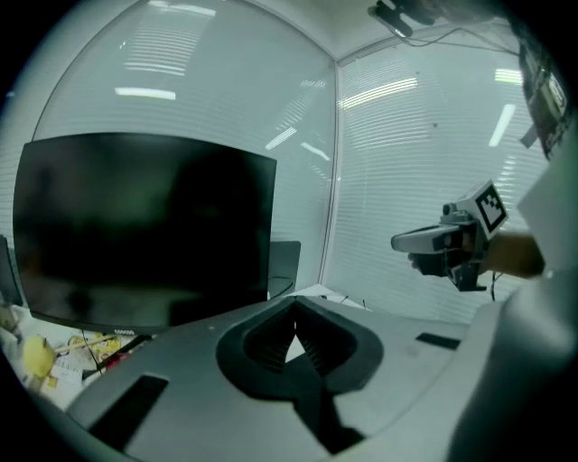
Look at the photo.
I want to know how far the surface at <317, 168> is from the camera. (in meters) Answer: ~0.596 meters
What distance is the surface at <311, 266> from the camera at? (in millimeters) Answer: ~656 millimeters
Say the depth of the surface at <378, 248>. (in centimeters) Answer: ~50.6 centimeters
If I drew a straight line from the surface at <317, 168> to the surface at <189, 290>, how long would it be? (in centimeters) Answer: ~63.8 centimeters
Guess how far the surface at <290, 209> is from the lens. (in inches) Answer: ~21.0 inches
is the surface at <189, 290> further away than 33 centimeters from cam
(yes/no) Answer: no
